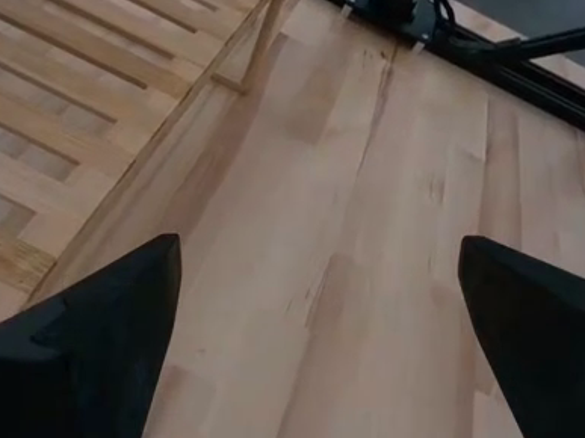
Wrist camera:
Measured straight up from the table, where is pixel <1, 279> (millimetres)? approx. 171 mm
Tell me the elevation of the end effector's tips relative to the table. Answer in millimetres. approx. 239 mm
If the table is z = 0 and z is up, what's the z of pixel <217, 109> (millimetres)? approx. 0 mm
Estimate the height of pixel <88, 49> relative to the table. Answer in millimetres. approx. 169 mm
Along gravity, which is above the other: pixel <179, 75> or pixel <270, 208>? pixel <179, 75>
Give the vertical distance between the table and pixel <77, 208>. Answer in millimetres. approx. 167 mm
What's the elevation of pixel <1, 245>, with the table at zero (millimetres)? approx. 171 mm
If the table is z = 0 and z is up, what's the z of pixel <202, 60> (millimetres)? approx. 167 mm
